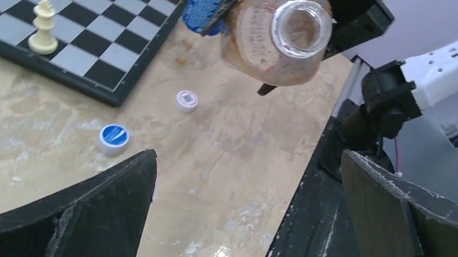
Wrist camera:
If the two objects were actually the same size, which would look bigger in the image, the bottle at (277, 31) or the white cap at (114, 136)?
Answer:
The bottle.
If the bottle at (277, 31) and the white cap at (114, 136) swapped places, on which side of the bottle at (277, 31) would the white cap at (114, 136) then be in the image, left or right?
Answer:
Right.
Applying a synthetic depth-of-field filter focused right near the lens, which would lose more detail, the white cap at (114, 136) or the bottle at (277, 31)?
Answer:
The white cap.
Passing an item from the spot of the white cap at (114, 136) to the spot of the bottle at (277, 31), which image direction does it move: right or left?
Answer:
Right.
